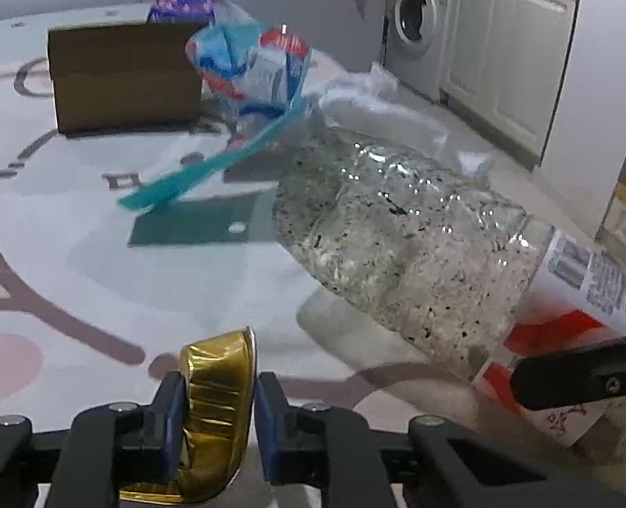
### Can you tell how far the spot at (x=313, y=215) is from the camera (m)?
Close to 0.205 m.

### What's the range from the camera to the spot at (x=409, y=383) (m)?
The camera is 0.219 m from the spot at (x=409, y=383).

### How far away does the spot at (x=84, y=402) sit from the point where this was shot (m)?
That's 0.187 m.

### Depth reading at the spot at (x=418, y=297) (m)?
The spot at (x=418, y=297) sits about 0.184 m away.

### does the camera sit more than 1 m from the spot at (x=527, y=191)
yes

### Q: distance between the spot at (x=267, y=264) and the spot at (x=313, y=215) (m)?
Roughly 0.077 m.

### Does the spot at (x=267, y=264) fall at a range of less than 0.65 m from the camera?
yes

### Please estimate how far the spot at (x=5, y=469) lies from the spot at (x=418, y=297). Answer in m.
0.145 m or so.

